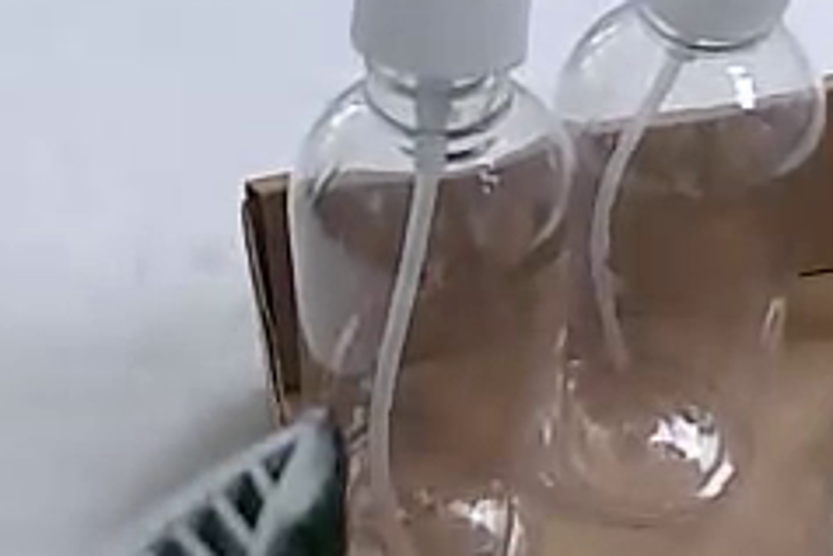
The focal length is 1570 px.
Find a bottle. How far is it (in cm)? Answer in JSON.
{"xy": [435, 166], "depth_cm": 21.3}
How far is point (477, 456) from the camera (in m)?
0.262
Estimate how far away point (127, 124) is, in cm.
37.6
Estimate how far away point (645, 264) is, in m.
0.256
